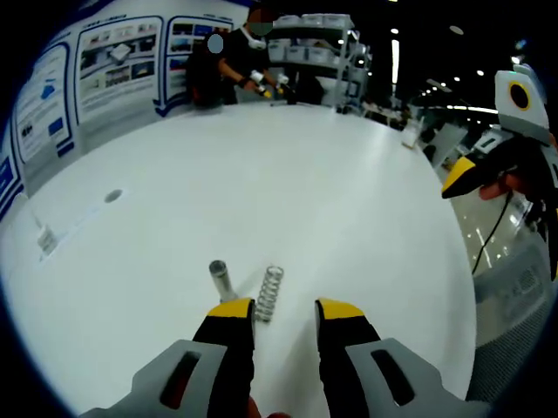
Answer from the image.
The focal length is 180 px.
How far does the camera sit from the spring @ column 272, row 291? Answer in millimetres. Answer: Its depth is about 150 millimetres.
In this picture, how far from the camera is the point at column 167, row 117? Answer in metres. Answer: The camera is 1.574 metres from the point at column 167, row 117.
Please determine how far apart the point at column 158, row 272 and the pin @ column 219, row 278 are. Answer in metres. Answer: 0.100 metres or so.
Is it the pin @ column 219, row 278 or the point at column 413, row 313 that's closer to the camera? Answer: I'd say the pin @ column 219, row 278.
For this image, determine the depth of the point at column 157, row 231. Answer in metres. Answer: Its depth is about 0.189 metres.
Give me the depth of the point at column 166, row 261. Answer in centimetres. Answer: Its depth is about 16.1 centimetres.
